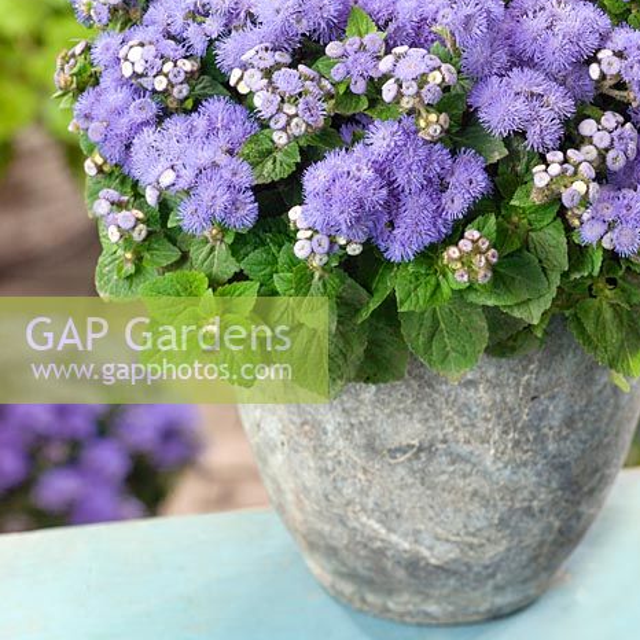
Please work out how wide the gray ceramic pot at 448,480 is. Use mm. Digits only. 168
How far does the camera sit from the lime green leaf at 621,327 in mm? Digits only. 966
